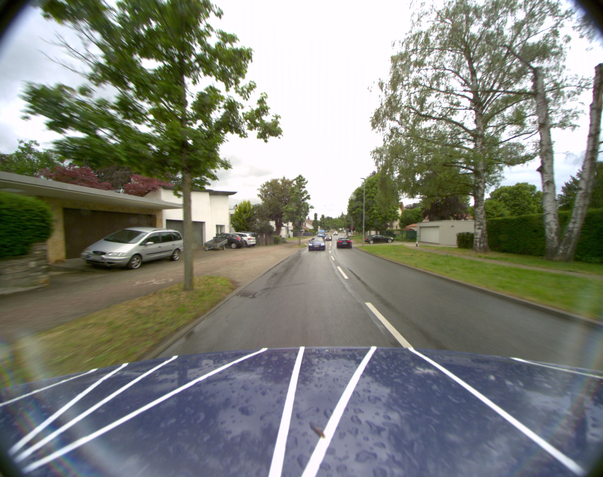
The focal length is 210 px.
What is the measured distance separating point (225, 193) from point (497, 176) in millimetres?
26210

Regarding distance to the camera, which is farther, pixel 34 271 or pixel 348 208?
pixel 348 208

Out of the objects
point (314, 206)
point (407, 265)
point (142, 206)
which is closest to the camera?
point (407, 265)

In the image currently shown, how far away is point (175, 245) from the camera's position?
11732 millimetres

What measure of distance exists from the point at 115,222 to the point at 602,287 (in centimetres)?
1881

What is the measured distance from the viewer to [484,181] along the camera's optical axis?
48.1ft

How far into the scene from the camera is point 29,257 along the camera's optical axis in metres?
5.61

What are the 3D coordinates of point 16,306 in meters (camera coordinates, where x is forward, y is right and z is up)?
(4.77, -6.44, -1.47)

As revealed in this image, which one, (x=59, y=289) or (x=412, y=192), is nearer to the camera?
(x=59, y=289)

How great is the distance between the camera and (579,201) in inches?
357

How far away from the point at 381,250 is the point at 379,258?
16.7ft

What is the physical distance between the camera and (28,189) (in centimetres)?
667

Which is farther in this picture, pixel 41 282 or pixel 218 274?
pixel 218 274

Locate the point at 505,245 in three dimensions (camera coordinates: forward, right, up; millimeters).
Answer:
(15249, 14616, -356)

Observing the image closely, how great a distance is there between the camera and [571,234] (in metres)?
9.35

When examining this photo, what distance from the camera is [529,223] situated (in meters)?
13.6

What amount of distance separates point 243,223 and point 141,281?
26843mm

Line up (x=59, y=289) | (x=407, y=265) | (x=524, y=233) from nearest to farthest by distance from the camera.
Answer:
1. (x=59, y=289)
2. (x=407, y=265)
3. (x=524, y=233)

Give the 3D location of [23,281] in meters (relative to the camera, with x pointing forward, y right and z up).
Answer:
(5.50, -7.26, -1.05)

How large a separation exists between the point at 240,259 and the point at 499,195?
83.0m

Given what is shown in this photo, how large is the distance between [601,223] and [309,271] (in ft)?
46.6

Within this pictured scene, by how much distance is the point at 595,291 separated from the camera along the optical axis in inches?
211

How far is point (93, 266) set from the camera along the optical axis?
827 centimetres
